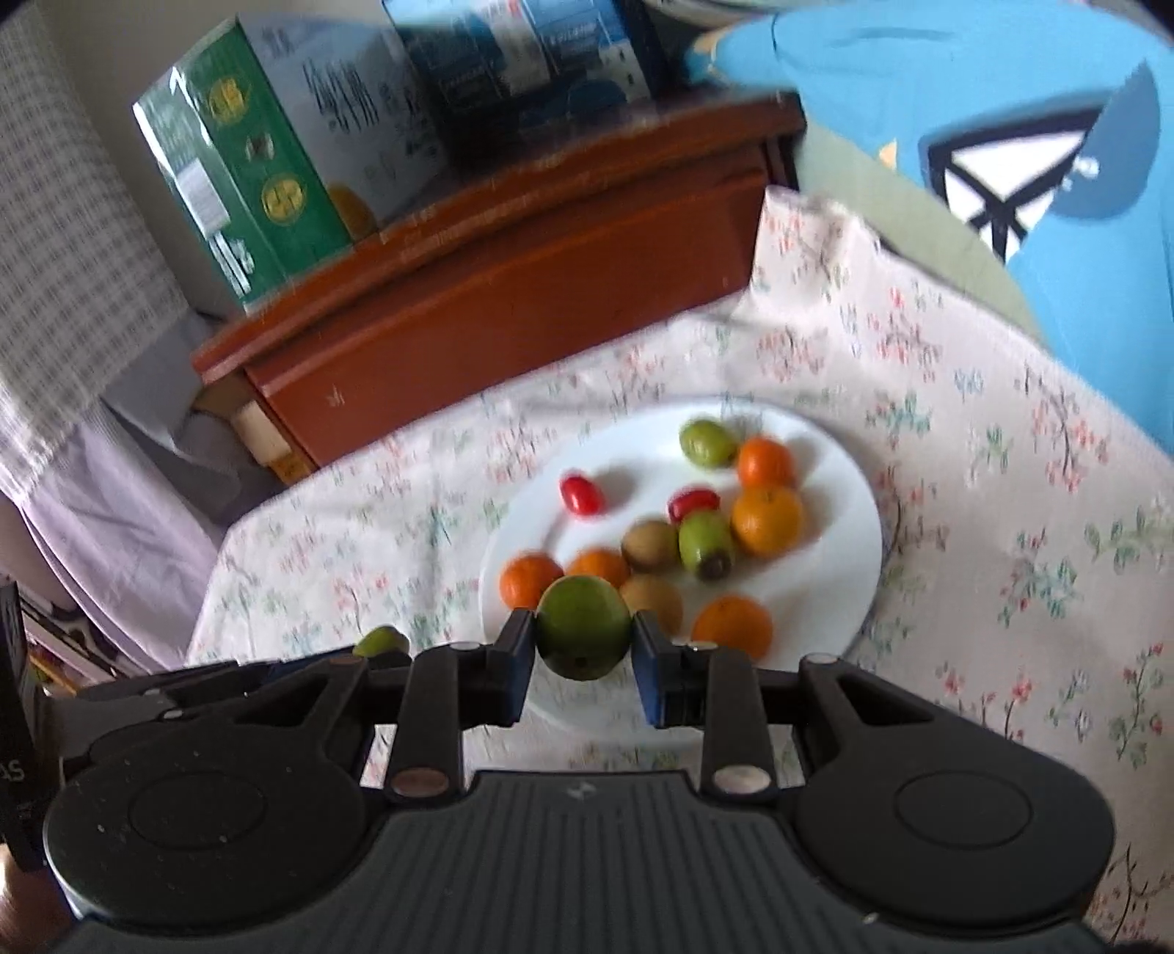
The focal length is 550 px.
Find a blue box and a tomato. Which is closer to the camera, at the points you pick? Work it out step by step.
Blue box: at (511, 67), depth ≈ 43.1 cm
Tomato: at (580, 492), depth ≈ 30.4 cm
Comparison: 30.4 < 43.1
Closer to the camera: tomato
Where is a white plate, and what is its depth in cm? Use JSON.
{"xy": [817, 591], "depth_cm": 22.4}
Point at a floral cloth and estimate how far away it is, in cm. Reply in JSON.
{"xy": [1025, 607], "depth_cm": 17.8}
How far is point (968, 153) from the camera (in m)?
0.152
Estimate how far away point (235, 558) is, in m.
0.438
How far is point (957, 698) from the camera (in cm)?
17.0
